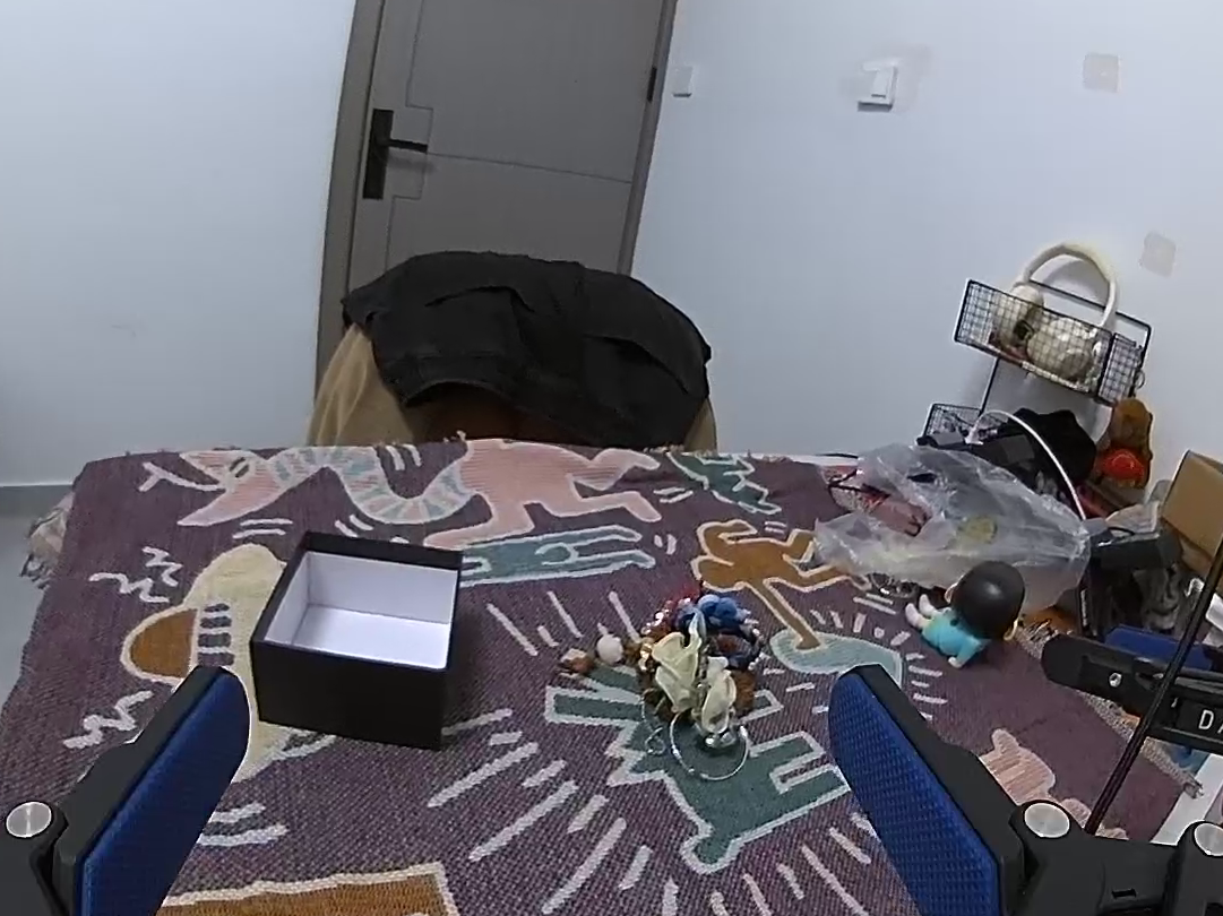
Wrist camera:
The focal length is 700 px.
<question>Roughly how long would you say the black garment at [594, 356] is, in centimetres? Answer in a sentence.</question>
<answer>From one end to the other, the black garment at [594, 356] is roughly 48.6 centimeters.</answer>
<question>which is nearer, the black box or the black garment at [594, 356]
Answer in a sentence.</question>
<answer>In the comparison between the black box and the black garment at [594, 356], the closer to the camera is the black box.</answer>
